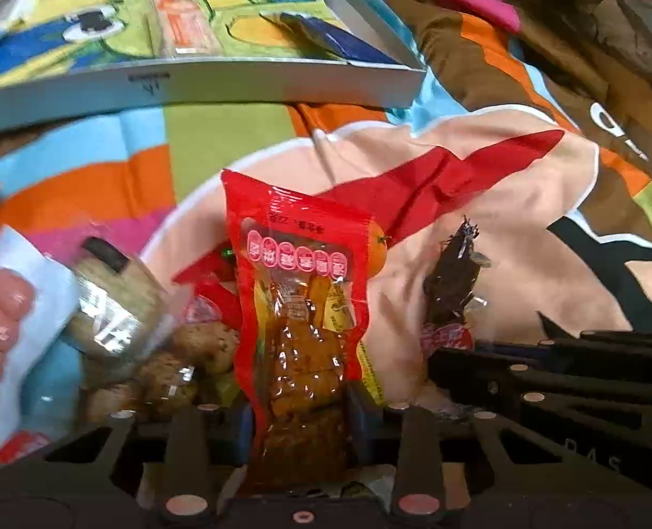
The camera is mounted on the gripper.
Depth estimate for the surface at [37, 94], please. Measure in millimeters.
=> 169 mm.
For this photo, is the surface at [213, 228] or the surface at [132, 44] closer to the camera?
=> The surface at [213, 228].
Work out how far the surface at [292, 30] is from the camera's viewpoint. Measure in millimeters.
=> 306 mm.
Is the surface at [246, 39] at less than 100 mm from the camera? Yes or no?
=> No.
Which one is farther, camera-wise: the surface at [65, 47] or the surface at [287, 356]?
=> The surface at [65, 47].
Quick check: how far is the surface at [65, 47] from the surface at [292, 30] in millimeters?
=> 193 mm.
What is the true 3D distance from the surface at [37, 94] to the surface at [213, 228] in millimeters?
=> 138 mm.
